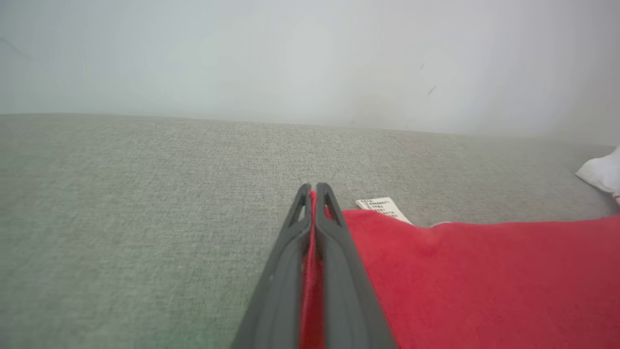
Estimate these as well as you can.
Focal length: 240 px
Along the viewing direction, how far away is the spot at [393, 68] in meters? Round it. -> 0.34 m
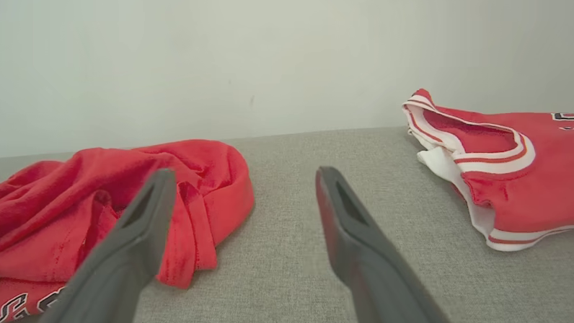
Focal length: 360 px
Along the viewing direction, how far away is the spot at [408, 302] in meters? Round it. -> 0.07 m
